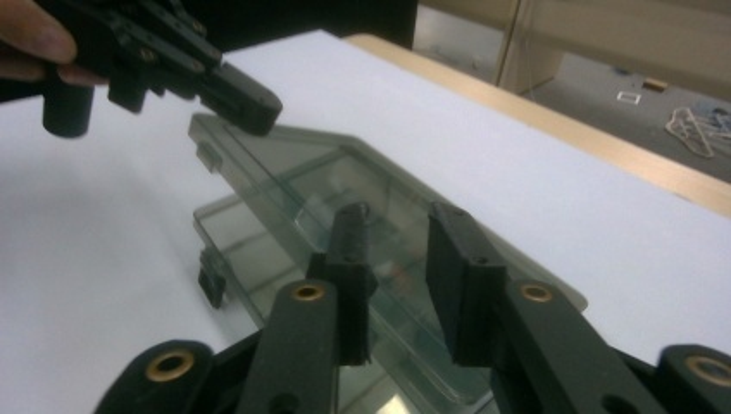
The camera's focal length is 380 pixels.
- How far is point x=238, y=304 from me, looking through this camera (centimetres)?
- I'd estimate 23.9 cm.
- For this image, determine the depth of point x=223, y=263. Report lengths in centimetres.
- About 21.7 cm from the camera.
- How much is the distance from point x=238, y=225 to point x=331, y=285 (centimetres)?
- Estimated: 21.3 cm.
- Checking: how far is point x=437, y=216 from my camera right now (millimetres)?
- Maybe 101 mm.
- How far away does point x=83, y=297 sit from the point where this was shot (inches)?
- It's about 9.5 in away.
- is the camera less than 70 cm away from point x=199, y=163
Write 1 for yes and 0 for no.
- 1
